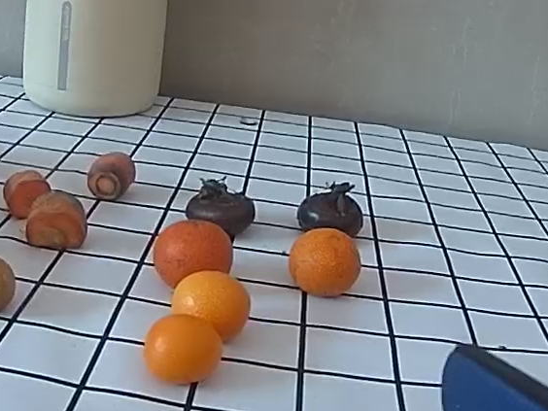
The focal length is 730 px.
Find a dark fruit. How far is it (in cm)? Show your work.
Position in the image: (333, 208)
Endpoints: (301, 203), (361, 211)
Size in pixels = √((361 − 301)² + (211 − 203)²) = 61 px
Physical size ≈ 3.9 cm
Distance = focal length × physical size / size in pixels = 730 × 3.9 / 61 = 46.7 cm
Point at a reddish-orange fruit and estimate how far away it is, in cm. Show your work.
Position in the image: (188, 248)
Endpoints: (153, 260), (230, 239)
Size in pixels = √((230 − 153)² + (260 − 239)²) = 80 px
Physical size ≈ 4.2 cm
Distance = focal length × physical size / size in pixels = 730 × 4.2 / 80 = 38.3 cm
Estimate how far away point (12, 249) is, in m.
0.413
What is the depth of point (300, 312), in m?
0.381
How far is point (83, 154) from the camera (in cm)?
57.0
